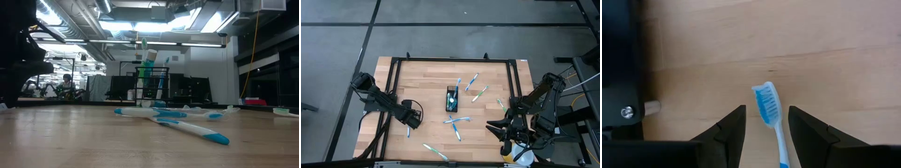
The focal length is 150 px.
| the black frame rail seen at (621, 70) forward separation from the jaw tips along the gripper's axis | 0.016 m |
| left/right shift for the black frame rail seen at (621, 70) | 0.112 m left |
| Hand cam up/down from the tool axis for the black frame rail seen at (621, 70) | Up |
